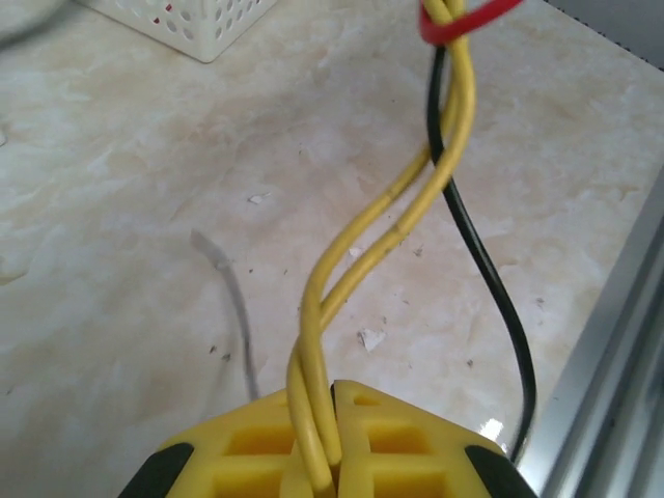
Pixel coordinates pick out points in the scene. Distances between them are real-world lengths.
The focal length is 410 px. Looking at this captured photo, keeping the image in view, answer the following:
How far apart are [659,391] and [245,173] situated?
29.8cm

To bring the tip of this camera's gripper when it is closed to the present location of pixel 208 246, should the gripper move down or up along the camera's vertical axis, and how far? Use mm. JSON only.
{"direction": "up", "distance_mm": 38}

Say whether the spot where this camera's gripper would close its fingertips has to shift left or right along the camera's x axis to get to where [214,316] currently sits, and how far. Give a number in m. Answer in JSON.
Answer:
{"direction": "left", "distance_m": 0.062}

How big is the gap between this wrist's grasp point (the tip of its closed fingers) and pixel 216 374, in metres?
0.136

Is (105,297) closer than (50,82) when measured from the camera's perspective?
Yes

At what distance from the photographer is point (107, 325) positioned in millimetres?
215

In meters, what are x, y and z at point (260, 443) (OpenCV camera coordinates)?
(-0.012, 0.035, 0.074)

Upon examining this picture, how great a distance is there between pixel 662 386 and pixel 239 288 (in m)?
0.270

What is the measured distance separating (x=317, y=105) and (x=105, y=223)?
0.582 ft

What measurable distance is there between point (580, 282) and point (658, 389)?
0.077 m

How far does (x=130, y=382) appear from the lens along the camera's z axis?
8.02 inches

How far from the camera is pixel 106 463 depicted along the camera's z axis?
186 millimetres

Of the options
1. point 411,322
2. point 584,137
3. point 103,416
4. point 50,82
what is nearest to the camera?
point 103,416

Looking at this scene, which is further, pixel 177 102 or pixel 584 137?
pixel 584 137

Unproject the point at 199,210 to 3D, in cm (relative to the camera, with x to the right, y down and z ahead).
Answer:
(-7.9, -2.7, 25.7)

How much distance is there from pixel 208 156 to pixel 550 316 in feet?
0.825

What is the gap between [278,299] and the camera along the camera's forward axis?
0.782 ft

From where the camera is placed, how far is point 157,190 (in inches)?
10.18

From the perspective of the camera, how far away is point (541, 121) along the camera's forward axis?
35.9 cm

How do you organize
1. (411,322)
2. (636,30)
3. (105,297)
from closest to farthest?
(105,297) < (411,322) < (636,30)

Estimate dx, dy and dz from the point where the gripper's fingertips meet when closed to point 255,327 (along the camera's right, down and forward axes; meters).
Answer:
(-0.039, 0.008, 0.134)

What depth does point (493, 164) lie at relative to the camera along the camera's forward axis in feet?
1.058

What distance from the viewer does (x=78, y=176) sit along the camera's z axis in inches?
9.98

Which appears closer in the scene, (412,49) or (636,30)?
(412,49)

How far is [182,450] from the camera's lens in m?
0.063

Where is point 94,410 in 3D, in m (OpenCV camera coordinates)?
(-0.111, 0.076, 0.195)

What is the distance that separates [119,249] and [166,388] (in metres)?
0.086
